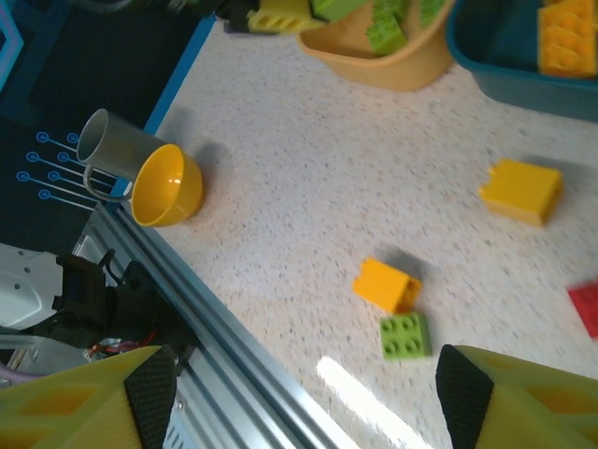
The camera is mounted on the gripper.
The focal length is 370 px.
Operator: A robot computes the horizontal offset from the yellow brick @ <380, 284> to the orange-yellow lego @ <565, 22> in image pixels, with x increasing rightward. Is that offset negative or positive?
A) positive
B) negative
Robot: A
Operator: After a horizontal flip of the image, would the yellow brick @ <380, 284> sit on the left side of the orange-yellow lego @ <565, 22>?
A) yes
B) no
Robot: B
